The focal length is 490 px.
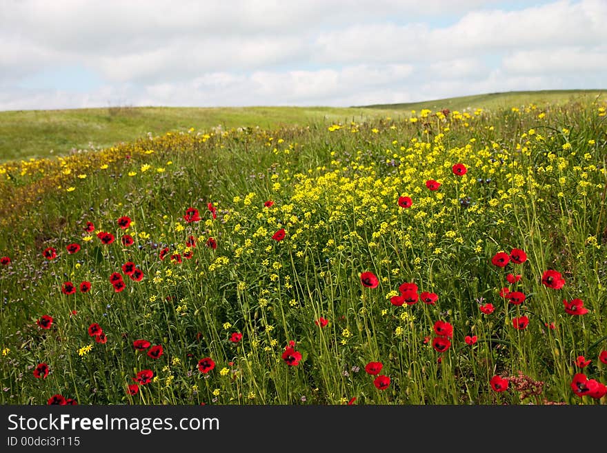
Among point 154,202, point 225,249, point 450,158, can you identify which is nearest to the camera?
point 225,249

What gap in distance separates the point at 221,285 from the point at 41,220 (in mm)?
4696

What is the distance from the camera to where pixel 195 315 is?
3.16 m

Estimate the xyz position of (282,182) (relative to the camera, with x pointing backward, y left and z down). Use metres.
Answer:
(-5.49, 0.23, -0.49)

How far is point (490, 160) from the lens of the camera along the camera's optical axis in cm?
471

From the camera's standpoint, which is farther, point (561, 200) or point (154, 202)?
point (154, 202)

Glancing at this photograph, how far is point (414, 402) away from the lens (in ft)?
7.56

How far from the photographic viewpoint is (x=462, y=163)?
472 centimetres

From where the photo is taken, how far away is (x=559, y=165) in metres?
3.72

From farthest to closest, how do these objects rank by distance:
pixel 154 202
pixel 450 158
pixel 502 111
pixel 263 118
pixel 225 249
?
pixel 263 118 → pixel 502 111 → pixel 154 202 → pixel 450 158 → pixel 225 249

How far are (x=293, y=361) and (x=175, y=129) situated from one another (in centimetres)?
3256

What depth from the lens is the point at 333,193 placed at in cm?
431

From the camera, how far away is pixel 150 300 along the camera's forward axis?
3.40 meters

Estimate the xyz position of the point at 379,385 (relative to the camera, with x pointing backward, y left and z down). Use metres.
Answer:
(-2.02, -0.31, 0.65)

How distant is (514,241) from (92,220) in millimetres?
5084

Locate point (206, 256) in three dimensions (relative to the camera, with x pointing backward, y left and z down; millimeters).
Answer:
(-3812, 747, 234)

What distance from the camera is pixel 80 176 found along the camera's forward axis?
7180 millimetres

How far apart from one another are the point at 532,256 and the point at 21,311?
14.7ft

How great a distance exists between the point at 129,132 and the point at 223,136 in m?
24.7

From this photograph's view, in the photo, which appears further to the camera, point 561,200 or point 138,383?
point 561,200

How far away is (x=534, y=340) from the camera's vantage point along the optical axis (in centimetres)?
261

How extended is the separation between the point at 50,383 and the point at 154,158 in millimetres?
5617

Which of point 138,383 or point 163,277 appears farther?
point 163,277
